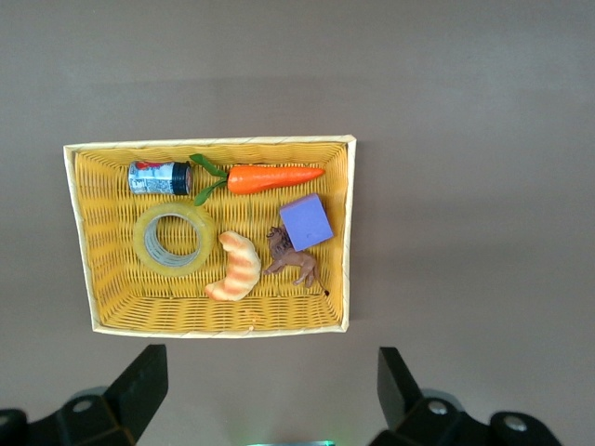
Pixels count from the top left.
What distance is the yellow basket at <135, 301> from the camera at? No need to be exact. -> 23 inches
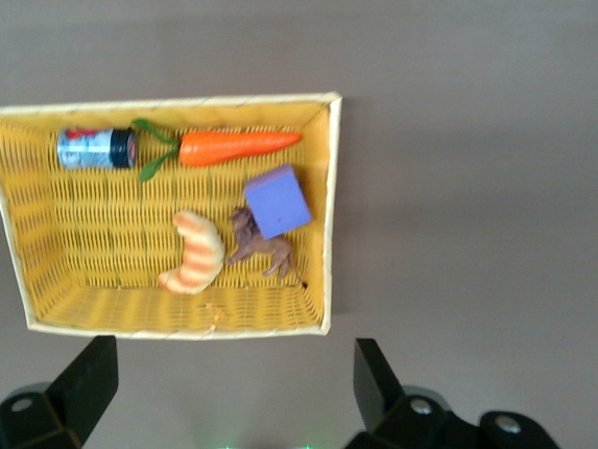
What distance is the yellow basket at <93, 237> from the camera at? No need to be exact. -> 21 inches
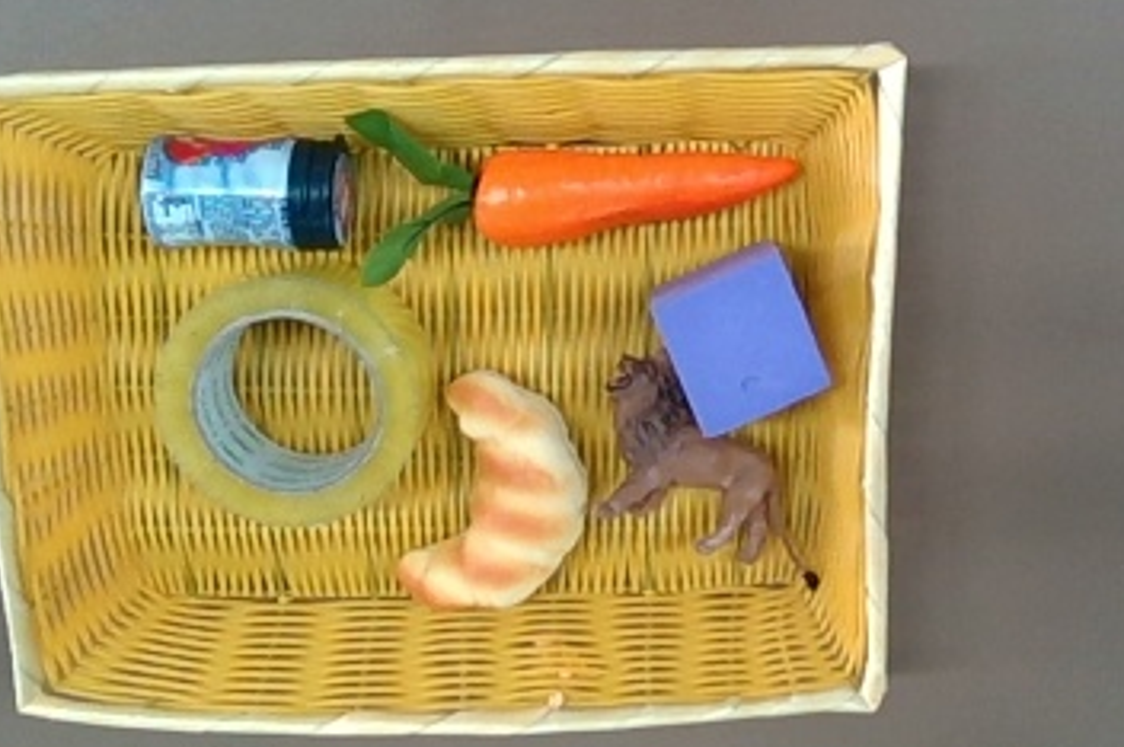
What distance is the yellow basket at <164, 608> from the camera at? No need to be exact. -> 23 inches
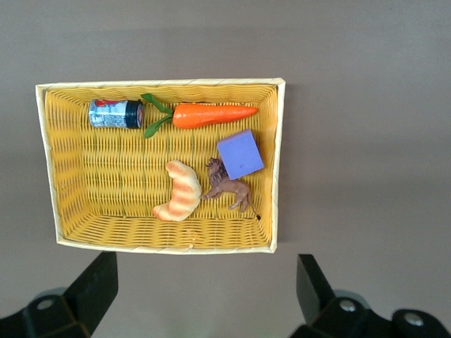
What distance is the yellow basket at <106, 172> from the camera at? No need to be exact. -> 22 inches
